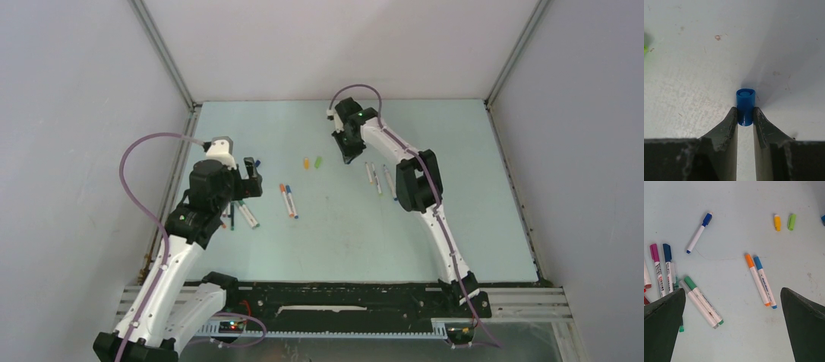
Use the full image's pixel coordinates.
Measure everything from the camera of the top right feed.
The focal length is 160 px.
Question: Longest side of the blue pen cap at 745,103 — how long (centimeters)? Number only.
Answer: 3.3

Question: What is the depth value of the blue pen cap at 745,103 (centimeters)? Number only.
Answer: 13.5

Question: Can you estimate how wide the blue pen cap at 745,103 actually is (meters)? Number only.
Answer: 0.015

